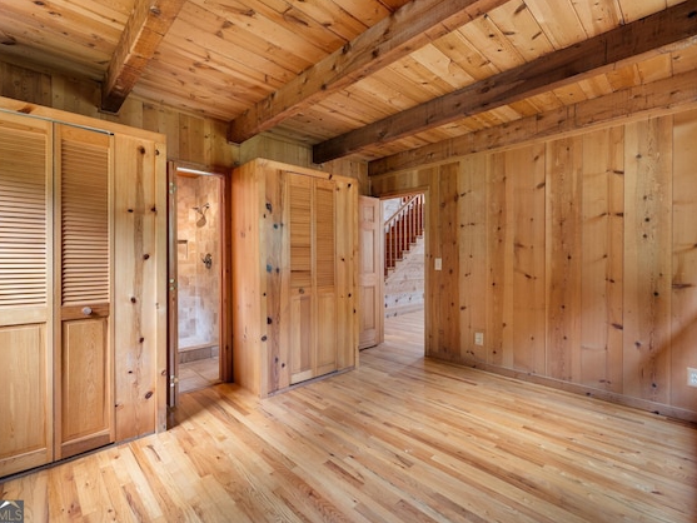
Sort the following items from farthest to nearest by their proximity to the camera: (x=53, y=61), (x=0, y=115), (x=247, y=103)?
(x=247, y=103)
(x=53, y=61)
(x=0, y=115)

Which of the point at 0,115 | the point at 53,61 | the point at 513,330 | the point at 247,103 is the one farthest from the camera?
the point at 513,330

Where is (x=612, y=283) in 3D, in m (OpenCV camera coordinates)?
(2.33, 0.19, 2.93)

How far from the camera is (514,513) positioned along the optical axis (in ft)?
5.47

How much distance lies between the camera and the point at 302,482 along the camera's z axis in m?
1.89

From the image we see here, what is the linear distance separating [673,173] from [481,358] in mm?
2376

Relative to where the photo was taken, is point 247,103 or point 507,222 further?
point 507,222

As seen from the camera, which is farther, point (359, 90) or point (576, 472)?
point (359, 90)

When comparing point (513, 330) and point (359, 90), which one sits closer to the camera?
point (359, 90)

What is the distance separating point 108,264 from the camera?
2.15m

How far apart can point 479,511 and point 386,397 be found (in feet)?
4.53

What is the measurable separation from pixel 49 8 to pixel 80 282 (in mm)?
1546

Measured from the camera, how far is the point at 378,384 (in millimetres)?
3308

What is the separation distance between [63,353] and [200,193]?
3.09 meters

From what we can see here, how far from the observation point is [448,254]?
13.2ft

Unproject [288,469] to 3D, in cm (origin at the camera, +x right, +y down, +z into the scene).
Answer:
(-37, 126, 200)

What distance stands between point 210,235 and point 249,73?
259 cm

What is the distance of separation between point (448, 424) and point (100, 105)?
3.69 metres

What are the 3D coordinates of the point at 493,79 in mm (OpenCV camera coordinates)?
(1103, -1389, 2509)

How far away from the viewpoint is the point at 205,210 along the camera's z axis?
460 cm

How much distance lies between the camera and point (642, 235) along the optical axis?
2780mm

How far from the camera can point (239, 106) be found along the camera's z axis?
119 inches

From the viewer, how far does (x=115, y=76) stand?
84.8 inches
